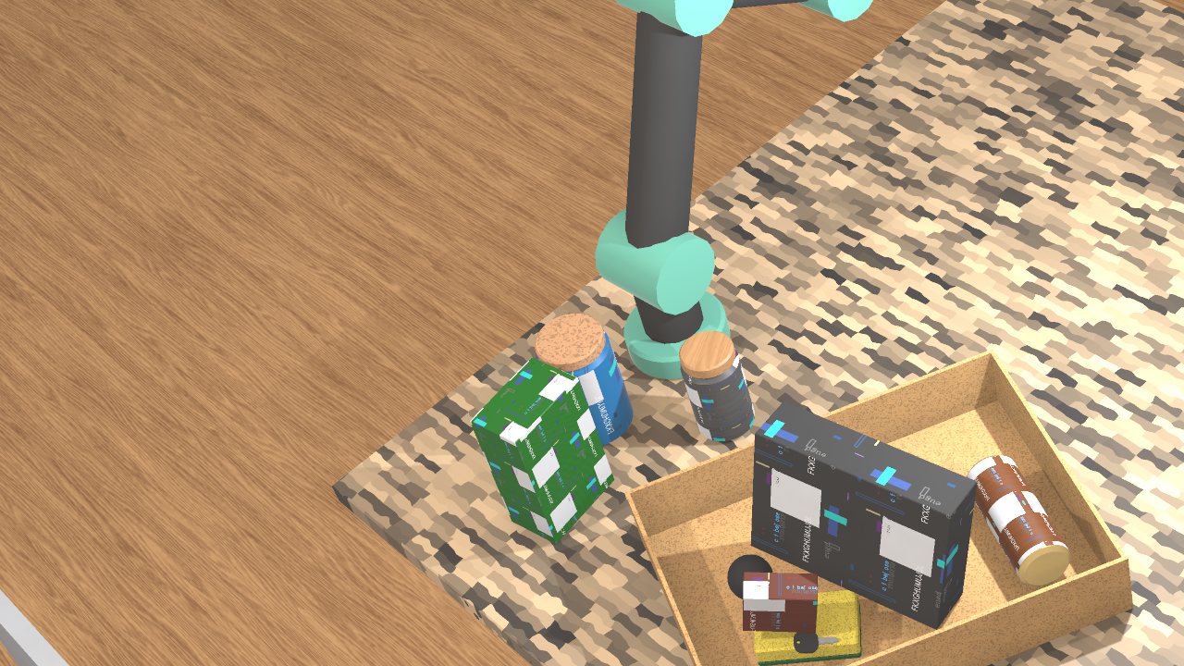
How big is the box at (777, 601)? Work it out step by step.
Actual size ~ 6.8 cm
Edge pixels: (742, 601), (816, 603)
Size in pixels = sqrt((816 - 742)**2 + (603 - 601)**2) = 74 px
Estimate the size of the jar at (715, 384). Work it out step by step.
Actual size ~ 12.2 cm
Edge pixels: (700, 332), (731, 439)
Size in pixels = sqrt((731 - 700)**2 + (439 - 332)**2) = 111 px
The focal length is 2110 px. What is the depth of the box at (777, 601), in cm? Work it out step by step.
Depth = focal length * actual size / size in pixels = 2110 * 6.8 / 74 = 193.9 cm
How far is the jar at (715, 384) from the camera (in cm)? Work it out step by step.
Depth = focal length * actual size / size in pixels = 2110 * 12.2 / 111 = 231.9 cm
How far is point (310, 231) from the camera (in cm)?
379.8
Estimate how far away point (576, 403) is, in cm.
214.3
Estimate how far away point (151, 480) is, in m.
3.448
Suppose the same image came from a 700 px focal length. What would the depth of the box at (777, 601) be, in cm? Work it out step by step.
Depth = focal length * actual size / size in pixels = 700 * 6.8 / 74 = 64.3 cm
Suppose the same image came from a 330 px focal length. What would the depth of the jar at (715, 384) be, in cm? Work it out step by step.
Depth = focal length * actual size / size in pixels = 330 * 12.2 / 111 = 36.3 cm
